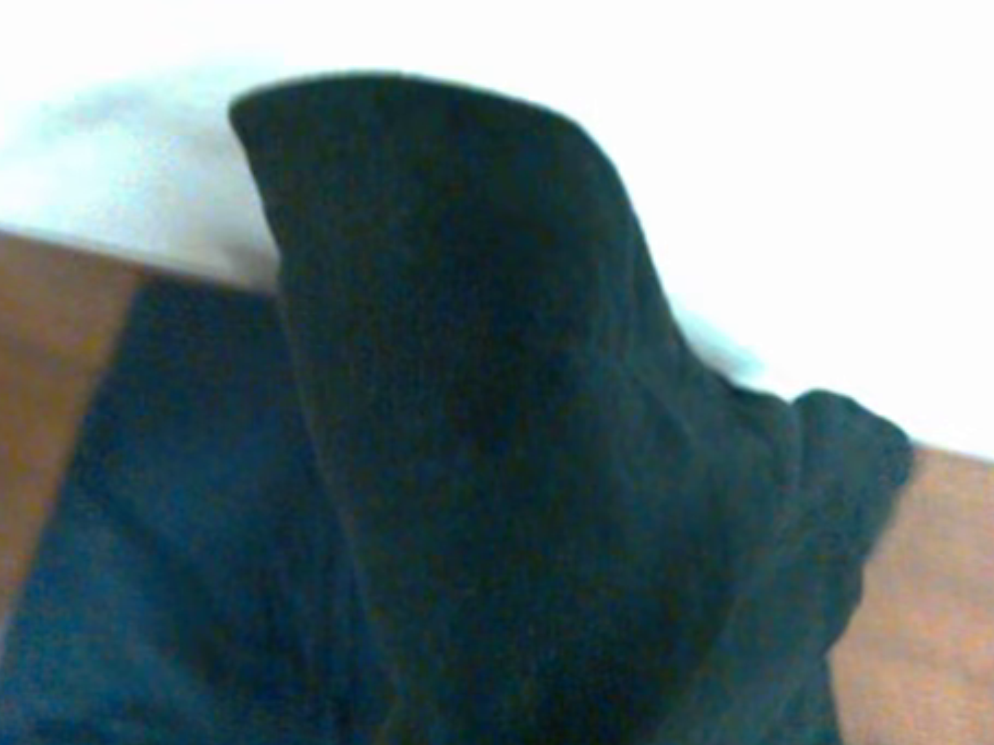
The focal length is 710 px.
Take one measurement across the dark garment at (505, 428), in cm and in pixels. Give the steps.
True span ≈ 40.5 cm
Edges: (84, 428), (896, 428)
Span in pixels = 896 - 84 = 812 px
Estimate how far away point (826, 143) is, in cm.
22.9
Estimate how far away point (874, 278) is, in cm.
27.3
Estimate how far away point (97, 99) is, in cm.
32.5
